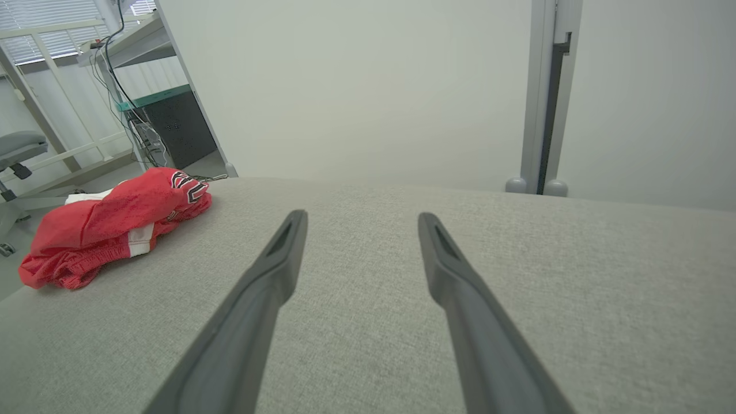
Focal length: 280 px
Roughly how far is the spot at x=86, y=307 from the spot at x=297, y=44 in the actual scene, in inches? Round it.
Measured point to point, the spot at x=86, y=307 and the spot at x=297, y=44 are 25 inches apart.
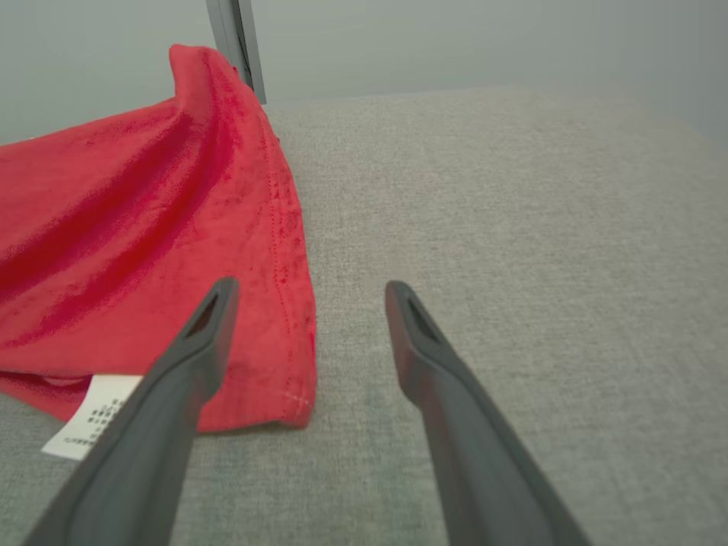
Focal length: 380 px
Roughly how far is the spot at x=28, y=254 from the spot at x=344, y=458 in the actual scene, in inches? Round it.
Measured point to point, the spot at x=28, y=254 and the spot at x=344, y=458 are 6 inches apart.
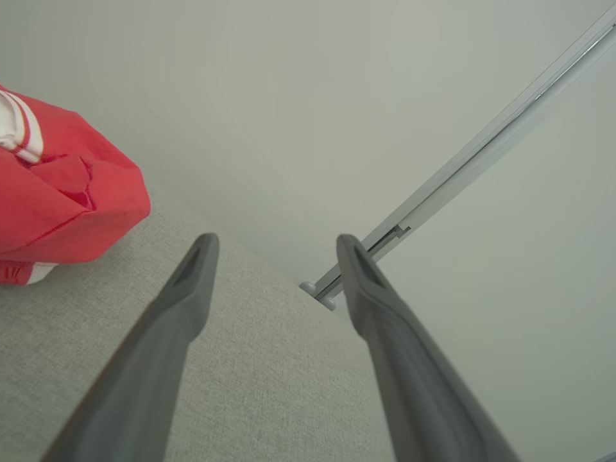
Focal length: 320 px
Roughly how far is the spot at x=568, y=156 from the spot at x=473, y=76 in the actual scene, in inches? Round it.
Measured point to point, the spot at x=568, y=156 and the spot at x=473, y=76 are 11 inches apart.
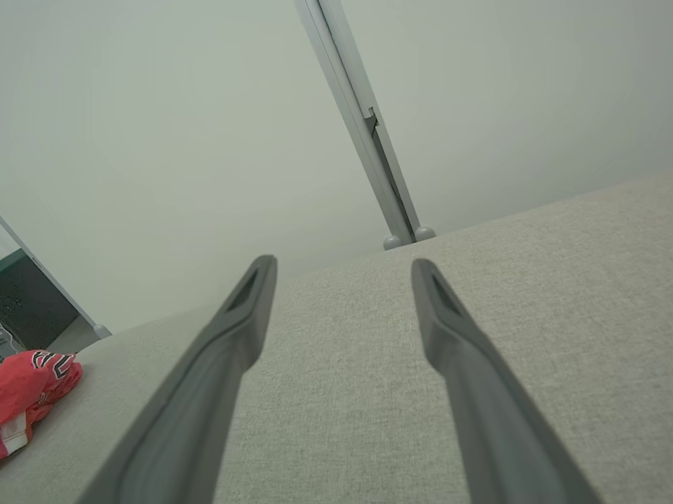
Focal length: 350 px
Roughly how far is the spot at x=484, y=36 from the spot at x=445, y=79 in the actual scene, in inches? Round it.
Measured point to point, the spot at x=484, y=36 and the spot at x=445, y=79 are 3 inches apart.
